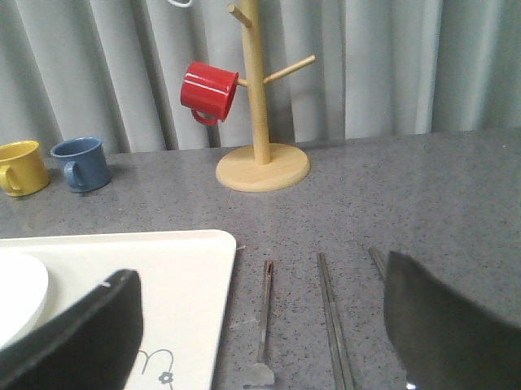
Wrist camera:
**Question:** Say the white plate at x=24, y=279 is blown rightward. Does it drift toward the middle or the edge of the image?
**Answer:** The middle

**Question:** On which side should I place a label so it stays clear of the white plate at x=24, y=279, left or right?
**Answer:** Right

